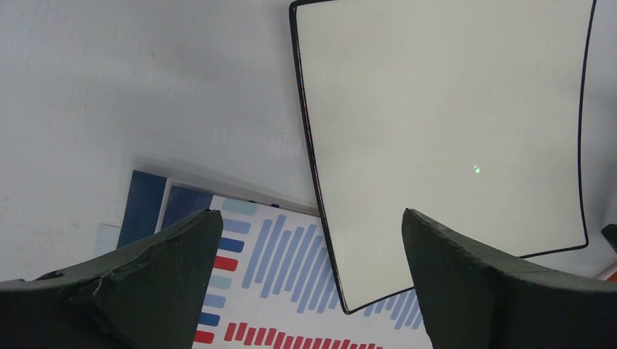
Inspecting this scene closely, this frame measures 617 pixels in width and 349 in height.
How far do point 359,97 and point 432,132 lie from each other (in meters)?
0.06

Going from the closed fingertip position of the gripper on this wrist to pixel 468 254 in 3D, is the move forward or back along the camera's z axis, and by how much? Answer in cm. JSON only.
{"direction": "back", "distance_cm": 6.0}

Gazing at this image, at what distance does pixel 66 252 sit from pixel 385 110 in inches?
9.71

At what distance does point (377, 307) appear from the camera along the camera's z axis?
26.4 cm

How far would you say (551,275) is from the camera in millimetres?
72

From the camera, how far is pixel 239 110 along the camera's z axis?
216 mm

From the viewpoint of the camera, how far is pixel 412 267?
5.31 inches

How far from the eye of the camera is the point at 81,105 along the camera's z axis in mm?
201

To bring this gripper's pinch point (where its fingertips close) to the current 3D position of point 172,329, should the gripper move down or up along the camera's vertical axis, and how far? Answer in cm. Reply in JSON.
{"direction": "down", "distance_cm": 3.1}

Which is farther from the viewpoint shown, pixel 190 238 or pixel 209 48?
pixel 209 48

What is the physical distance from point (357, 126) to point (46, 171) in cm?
21.1

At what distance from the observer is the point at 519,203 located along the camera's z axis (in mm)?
264

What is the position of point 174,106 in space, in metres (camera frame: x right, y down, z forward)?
(-0.092, -0.047, 0.209)

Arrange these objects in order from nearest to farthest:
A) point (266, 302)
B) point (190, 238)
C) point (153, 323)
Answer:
point (153, 323) → point (190, 238) → point (266, 302)

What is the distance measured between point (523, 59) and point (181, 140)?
0.26 metres

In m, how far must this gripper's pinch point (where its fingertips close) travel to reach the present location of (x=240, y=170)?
0.09

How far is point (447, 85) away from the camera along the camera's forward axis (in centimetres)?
23.4

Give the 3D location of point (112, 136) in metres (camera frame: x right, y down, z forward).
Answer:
(-0.133, -0.027, 0.207)

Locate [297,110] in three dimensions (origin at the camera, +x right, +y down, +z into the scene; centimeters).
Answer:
(-1.1, -4.7, 22.1)

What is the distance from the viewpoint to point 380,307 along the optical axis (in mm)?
265

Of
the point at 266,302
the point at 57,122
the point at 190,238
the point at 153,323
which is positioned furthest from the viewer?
the point at 266,302

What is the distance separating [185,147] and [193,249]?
0.12m

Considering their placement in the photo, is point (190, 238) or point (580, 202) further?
point (580, 202)

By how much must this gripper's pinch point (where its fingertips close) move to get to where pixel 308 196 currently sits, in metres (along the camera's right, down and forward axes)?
(-0.002, -0.004, 0.085)

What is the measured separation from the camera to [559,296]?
5.3 cm

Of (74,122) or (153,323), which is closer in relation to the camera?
(153,323)

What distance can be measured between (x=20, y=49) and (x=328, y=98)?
0.19 metres
